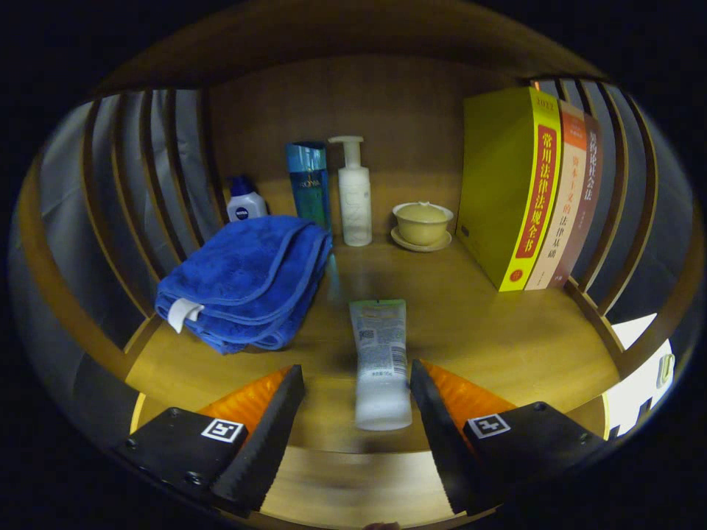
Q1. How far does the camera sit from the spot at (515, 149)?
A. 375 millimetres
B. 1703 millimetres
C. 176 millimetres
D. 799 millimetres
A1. C

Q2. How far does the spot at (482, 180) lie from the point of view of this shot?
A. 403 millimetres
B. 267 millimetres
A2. B

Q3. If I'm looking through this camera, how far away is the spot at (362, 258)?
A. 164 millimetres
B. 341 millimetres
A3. B

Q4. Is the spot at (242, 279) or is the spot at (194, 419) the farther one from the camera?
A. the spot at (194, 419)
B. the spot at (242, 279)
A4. B

